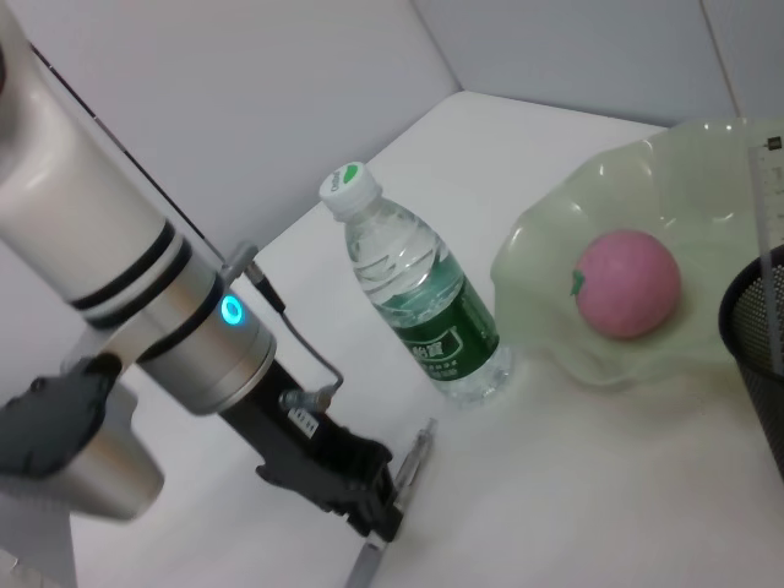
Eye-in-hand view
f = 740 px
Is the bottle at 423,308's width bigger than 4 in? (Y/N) N.
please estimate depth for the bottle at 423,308 Somewhere near 17.6 in.
